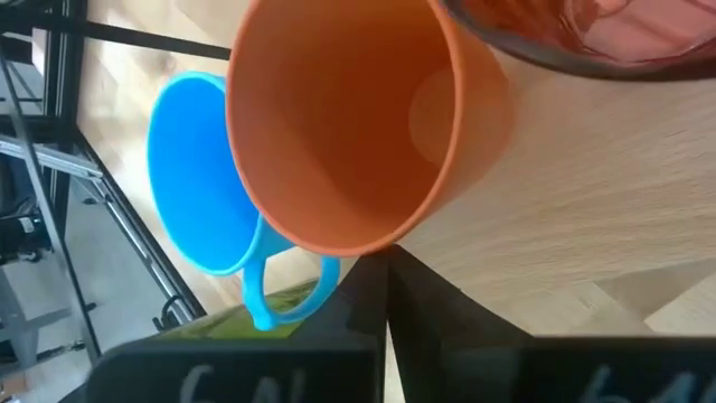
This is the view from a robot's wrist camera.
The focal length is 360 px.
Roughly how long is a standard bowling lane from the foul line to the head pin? About 18 metres (60 feet)
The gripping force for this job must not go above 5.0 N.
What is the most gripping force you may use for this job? 5.0 N
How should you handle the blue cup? Grip it gently by its handle or rim, taking care not to knock over the cup beside it.
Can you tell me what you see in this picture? An orange cup and a blue cup with a handle are on a light wooden surface, with part of a reddish see-through container at the top right, a black metal frame at the left and dark gripper fingers at the bottom.
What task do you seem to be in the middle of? I seem to be reaching toward cups on a wooden surface, probably to pick one up or move it.
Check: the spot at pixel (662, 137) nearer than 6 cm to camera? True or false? False.
